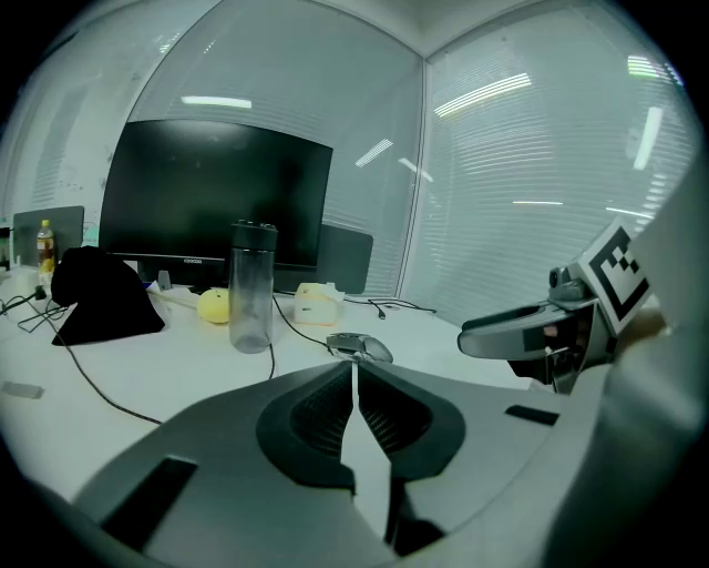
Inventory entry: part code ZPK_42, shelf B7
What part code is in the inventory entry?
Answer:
Part code ZPK_42
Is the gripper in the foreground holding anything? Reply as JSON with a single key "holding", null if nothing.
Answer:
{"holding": null}
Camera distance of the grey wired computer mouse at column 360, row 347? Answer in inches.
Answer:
10.1 inches
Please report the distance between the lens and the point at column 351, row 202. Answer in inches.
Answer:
24.3 inches
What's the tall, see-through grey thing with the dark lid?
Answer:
It's a drinking bottle.
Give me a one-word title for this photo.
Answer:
Workspace
